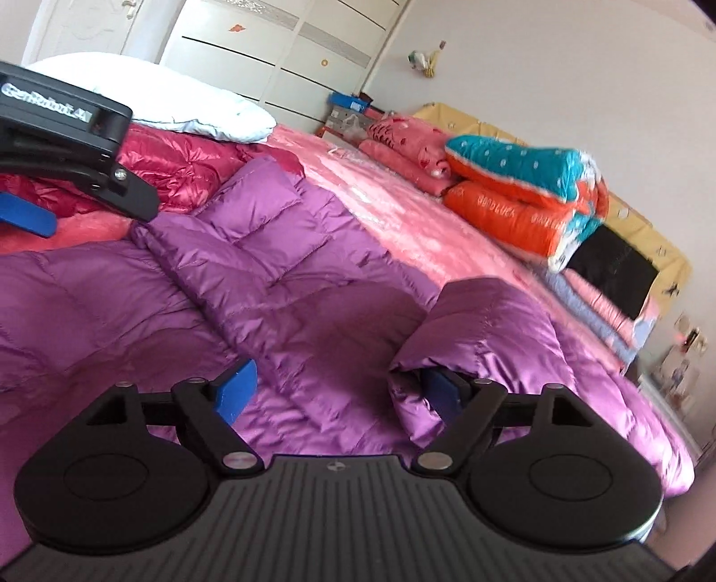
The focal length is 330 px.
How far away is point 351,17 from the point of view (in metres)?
1.87

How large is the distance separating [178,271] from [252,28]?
2269mm

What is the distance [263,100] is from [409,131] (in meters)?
1.19

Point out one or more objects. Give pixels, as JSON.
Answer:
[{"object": "jacket", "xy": [291, 291]}]

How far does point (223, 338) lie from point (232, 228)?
0.383 ft

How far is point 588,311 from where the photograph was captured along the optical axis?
3.214ft

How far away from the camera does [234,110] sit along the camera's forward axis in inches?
13.31

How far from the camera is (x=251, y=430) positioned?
0.15 metres

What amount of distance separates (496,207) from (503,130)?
2.752ft

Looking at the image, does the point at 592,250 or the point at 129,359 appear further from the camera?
the point at 592,250

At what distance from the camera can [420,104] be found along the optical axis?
199.9cm

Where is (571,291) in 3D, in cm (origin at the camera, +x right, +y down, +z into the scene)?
(80.9, 0.2, 102.6)

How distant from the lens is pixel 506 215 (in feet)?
3.61

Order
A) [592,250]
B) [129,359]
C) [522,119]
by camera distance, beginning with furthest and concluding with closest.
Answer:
[522,119], [592,250], [129,359]

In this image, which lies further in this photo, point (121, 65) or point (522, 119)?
point (522, 119)

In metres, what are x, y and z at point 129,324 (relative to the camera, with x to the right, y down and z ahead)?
(-0.125, 0.019, 0.159)

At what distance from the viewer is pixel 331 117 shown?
7.344 feet

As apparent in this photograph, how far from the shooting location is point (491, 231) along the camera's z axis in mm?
1162
